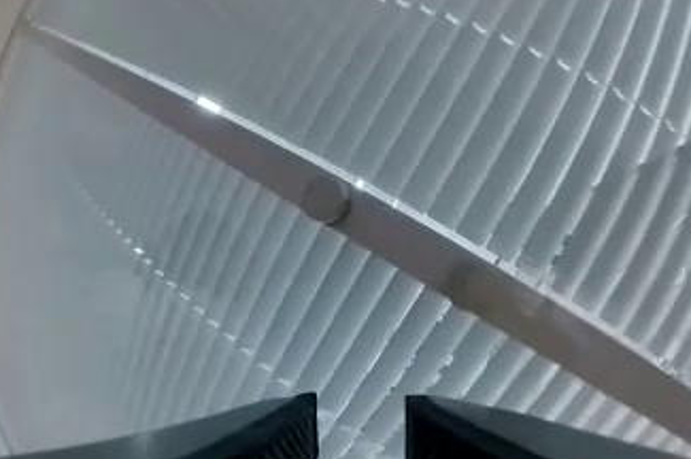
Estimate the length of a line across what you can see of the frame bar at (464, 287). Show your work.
Real size ≈ 3.6 cm
Opposite edges: (454, 305), (482, 258)
Apparent size = sqrt((482 - 454)^2 + (305 - 258)^2) = 55 px
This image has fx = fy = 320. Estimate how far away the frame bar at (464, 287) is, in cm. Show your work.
Distance from the camera = focal length * real size / apparent size = 320 * 3.6 / 55 = 20.9 cm
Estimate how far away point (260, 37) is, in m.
0.25
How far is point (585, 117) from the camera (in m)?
0.17
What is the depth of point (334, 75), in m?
0.23
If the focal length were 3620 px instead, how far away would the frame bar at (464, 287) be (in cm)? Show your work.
Distance from the camera = focal length * real size / apparent size = 3620 * 3.6 / 55 = 236.9 cm
